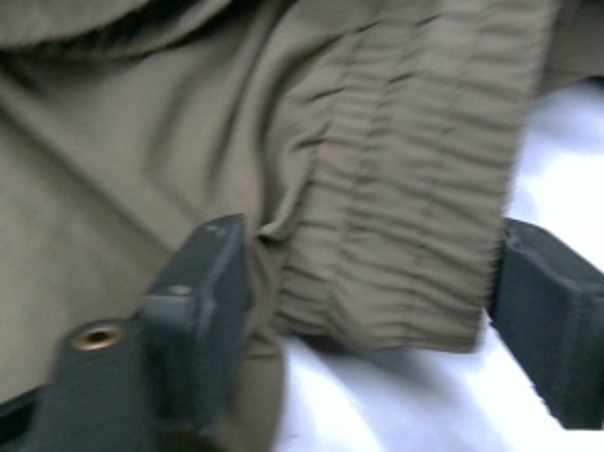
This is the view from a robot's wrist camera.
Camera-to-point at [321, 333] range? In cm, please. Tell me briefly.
11.1 cm.
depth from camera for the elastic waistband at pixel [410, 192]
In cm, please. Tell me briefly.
9.5 cm.
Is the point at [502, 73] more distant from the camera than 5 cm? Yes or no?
Yes
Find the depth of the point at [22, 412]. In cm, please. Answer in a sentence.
The depth is 6.5 cm.
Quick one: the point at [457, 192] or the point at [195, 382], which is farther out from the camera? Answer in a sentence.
The point at [457, 192] is deeper.
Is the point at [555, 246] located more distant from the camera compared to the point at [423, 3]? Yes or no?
No
